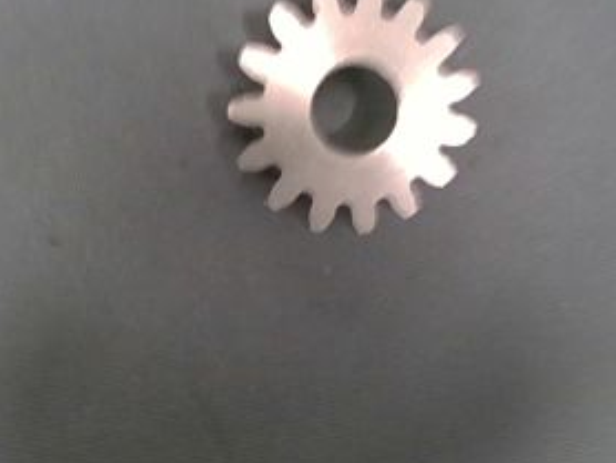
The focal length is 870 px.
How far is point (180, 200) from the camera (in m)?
0.170
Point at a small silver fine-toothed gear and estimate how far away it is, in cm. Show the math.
Pixel: (360, 38)
Edges: (268, 16), (423, 180)
Size in pixels = √((423 - 268)² + (180 - 16)²) = 226 px
True size ≈ 4.0 cm
Distance = focal length · true size / size in pixels = 870 · 4.0 / 226 = 15.4 cm
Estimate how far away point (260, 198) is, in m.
0.174
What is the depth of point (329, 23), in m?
0.146
